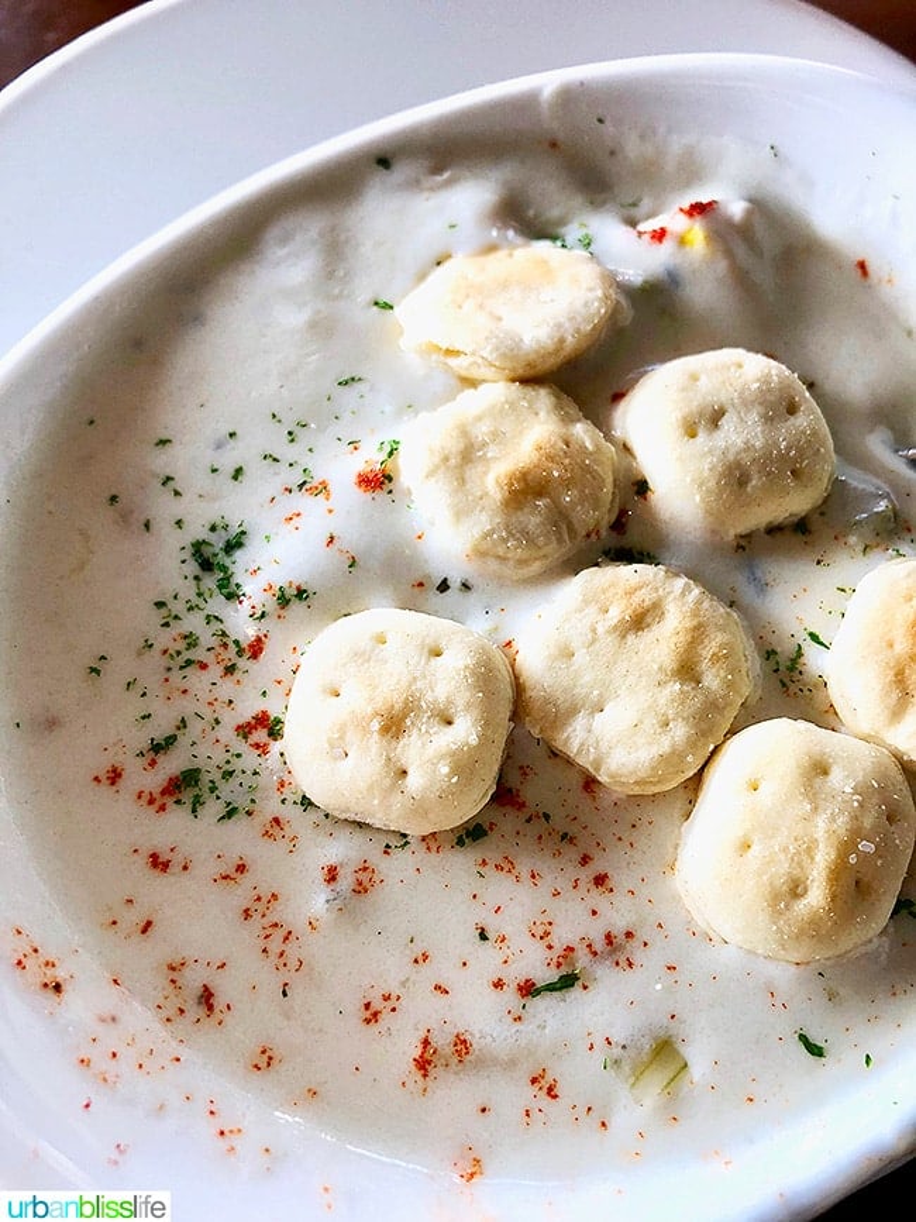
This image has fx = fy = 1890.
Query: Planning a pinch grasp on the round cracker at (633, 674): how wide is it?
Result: 1.9 centimetres.
